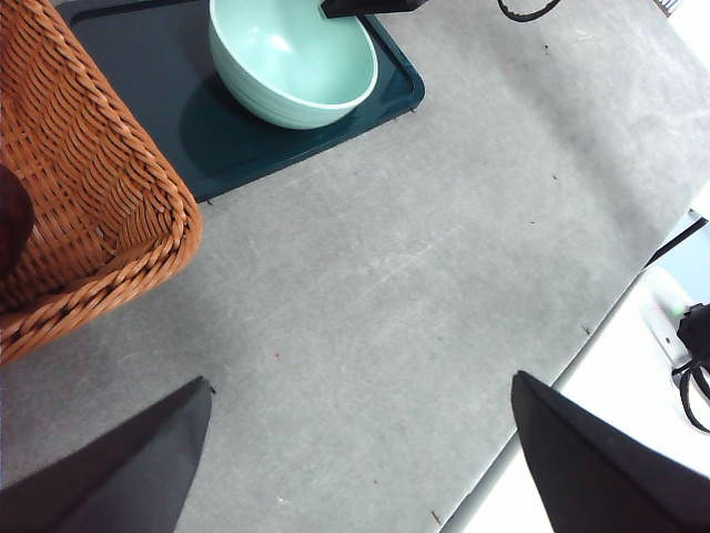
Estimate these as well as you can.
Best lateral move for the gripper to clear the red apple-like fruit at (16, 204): right.
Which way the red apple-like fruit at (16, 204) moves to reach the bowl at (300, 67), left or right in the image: right.
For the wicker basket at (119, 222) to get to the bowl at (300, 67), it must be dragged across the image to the right.
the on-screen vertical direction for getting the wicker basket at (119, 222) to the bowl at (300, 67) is up
